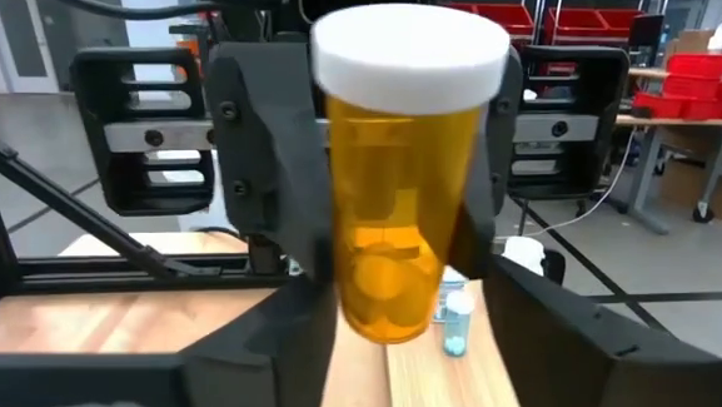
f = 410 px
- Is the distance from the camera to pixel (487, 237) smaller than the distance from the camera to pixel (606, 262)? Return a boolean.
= true
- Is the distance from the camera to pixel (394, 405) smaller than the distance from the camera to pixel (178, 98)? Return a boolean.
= false
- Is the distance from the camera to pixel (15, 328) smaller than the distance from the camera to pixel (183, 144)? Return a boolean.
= false
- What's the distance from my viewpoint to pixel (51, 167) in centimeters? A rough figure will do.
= 336
